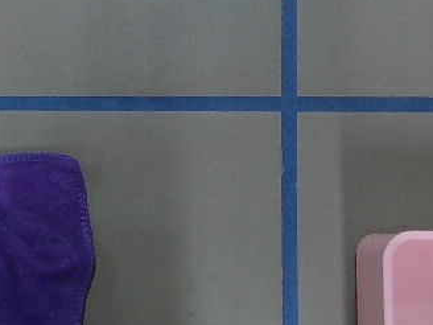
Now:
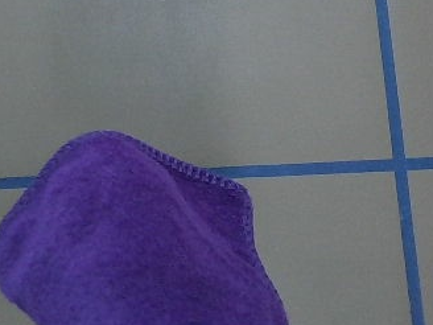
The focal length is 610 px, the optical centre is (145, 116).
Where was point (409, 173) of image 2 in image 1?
[299, 115]
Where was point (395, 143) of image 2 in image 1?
[286, 77]
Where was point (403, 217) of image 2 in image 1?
[286, 169]
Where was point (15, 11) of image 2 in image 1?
out of view
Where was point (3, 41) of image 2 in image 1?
out of view
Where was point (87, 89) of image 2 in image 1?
out of view
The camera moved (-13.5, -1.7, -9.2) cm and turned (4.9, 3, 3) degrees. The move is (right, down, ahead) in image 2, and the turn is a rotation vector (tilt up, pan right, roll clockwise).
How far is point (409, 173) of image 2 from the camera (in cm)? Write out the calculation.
Match in image 1: (299, 115)
Lens distortion: small
With the camera's turn undone = (299, 115) rotated by (-4.9, -3, -3) degrees = (267, 160)
Disparity in x = 267 − 409 = -142 px
Pixels from centre = 267 − 145 = 122 px
Depth = (focal length × move right − pixels from centre × move ahead) / disparity = (610 × (-13.5) − 122 × (-9.2)) / (-142) = (-8235 − (-1122.4)) / (-142) = -7112.6 / (-142) = 50.1 cm
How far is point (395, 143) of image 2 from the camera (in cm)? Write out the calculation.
Match in image 1: (286, 77)
Lens distortion: small
With the camera's turn undone = (286, 77) rotated by (-4.9, -3, -3) degrees = (252, 123)
Disparity in x = 252 − 395 = -143 px
Pixels from centre = 252 − 145 = 107 px
Depth = (focal length × move right − pixels from centre × move ahead) / disparity = (610 × (-13.5) − 107 × (-9.2)) / (-143) = (-8235 − (-984.4)) / (-143) = -7250.6 / (-143) = 50.7 cm
